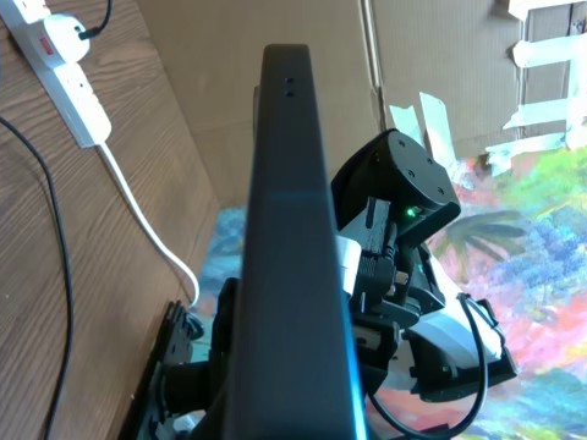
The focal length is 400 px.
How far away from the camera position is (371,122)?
2.987 ft

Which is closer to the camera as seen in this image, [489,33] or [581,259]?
[489,33]

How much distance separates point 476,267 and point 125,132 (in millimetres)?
981

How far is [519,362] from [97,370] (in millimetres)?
1362

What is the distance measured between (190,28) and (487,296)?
3.533ft

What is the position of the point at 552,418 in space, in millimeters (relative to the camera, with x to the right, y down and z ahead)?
(977, 751, 1487)

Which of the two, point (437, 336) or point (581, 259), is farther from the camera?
point (581, 259)

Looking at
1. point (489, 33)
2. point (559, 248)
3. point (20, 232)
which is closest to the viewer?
point (20, 232)

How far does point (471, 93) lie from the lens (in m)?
0.875

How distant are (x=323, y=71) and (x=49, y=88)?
0.545m

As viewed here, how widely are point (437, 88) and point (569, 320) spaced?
2.920ft

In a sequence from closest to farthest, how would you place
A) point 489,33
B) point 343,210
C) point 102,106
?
point 343,210 → point 102,106 → point 489,33

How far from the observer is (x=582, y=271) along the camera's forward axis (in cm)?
113.8

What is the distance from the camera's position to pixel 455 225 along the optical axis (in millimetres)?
1060

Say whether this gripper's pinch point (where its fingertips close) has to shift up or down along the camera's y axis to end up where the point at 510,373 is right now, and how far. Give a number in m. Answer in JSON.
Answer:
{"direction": "down", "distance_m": 0.139}

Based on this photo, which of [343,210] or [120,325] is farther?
[120,325]

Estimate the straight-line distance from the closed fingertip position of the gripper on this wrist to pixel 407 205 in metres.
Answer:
0.165

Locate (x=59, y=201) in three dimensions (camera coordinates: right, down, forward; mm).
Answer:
(-273, -22, 460)

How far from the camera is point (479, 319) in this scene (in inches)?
16.46

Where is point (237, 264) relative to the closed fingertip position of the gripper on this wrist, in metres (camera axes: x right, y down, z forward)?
(-0.160, 0.095, 1.055)

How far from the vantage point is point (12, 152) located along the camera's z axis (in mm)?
408

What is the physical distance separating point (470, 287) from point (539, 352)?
402 mm

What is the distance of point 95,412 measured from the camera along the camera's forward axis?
446 mm

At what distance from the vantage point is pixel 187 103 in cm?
89.2

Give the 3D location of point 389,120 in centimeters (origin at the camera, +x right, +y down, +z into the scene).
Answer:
(21.9, -22.7, 90.9)

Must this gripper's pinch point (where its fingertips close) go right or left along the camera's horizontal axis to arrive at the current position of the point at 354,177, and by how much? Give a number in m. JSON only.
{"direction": "right", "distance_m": 0.039}

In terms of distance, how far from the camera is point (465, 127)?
3.009 ft
